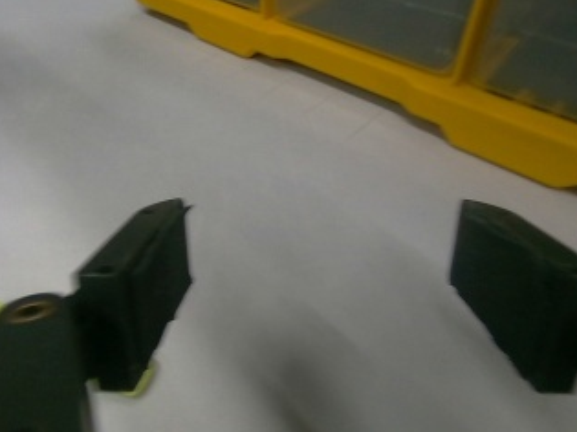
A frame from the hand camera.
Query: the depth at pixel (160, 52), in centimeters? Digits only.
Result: 27
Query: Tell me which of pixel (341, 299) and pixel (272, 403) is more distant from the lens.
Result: pixel (341, 299)
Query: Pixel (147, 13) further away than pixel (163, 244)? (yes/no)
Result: yes
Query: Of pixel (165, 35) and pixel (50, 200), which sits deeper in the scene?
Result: pixel (165, 35)
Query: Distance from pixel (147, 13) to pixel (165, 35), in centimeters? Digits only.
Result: 4
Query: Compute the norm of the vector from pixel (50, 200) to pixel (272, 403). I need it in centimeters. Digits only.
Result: 14
